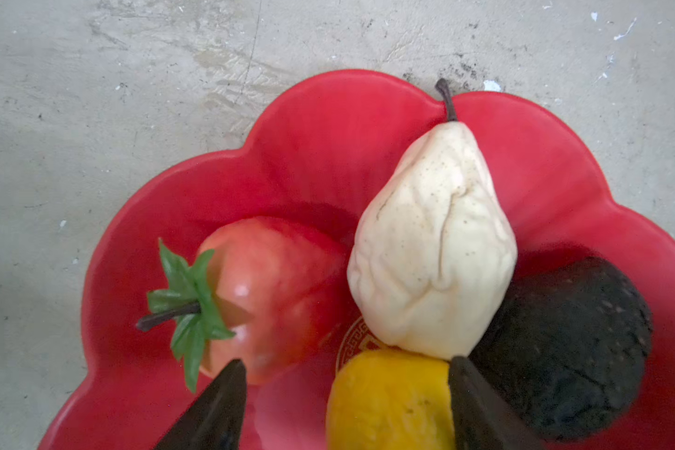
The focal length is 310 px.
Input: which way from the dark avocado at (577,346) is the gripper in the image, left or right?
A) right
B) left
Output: B
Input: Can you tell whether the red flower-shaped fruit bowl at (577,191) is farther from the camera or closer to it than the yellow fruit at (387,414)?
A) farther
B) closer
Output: A
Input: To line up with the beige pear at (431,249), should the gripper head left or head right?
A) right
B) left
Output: A
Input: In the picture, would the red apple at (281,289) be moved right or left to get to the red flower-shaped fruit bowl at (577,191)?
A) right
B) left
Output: A
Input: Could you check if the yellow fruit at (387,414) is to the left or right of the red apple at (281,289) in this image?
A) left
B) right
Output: B
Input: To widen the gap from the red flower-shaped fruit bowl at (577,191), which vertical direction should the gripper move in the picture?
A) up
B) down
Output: B
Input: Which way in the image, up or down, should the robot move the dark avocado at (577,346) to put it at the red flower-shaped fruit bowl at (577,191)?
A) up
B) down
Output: A
